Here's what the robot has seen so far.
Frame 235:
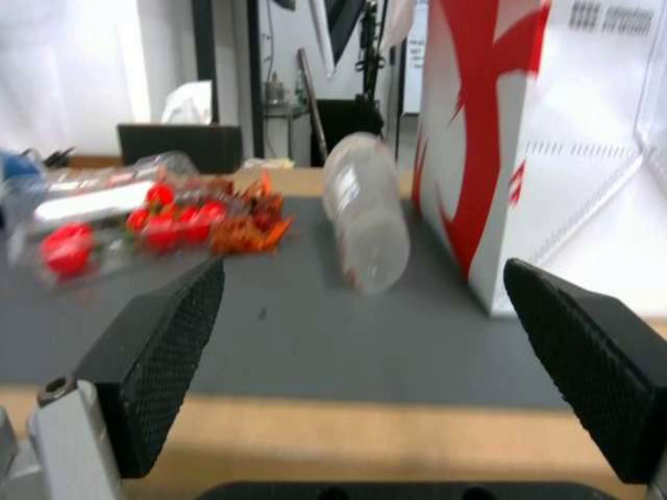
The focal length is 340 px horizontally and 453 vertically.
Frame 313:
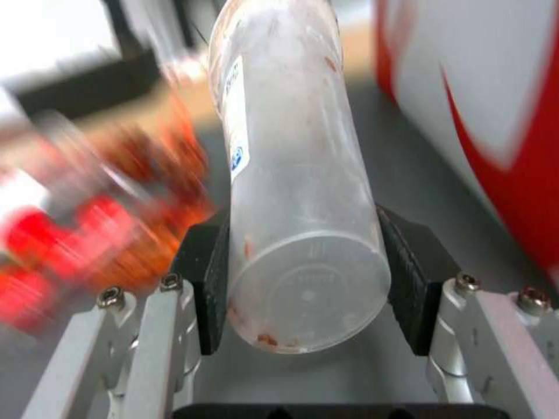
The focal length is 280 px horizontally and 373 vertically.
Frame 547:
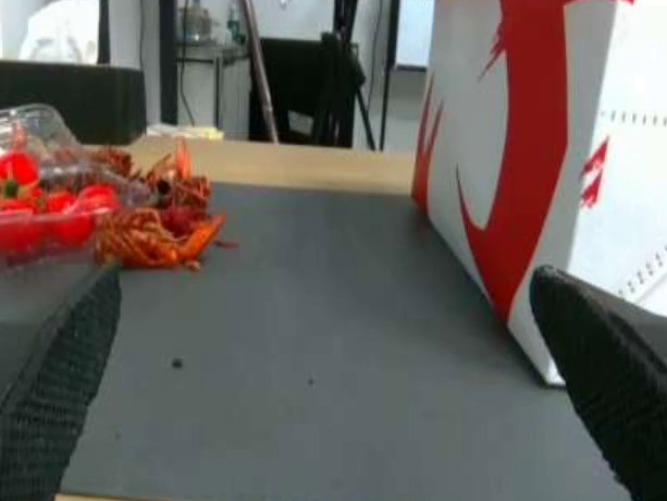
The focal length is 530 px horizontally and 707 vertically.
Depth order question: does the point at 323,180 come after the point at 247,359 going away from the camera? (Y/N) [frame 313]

N.

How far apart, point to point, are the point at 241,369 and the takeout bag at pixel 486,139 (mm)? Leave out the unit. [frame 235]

217

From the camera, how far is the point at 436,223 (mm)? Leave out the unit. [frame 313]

218

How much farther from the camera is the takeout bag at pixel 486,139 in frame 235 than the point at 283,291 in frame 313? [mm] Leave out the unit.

162

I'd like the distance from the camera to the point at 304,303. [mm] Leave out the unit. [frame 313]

97

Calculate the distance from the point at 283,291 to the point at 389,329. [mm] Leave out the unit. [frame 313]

105

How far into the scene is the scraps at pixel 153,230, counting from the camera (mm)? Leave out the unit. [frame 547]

343

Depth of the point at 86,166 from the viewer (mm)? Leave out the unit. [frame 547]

420

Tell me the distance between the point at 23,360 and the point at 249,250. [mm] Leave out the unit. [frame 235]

190

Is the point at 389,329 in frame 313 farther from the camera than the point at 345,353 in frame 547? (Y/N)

N.

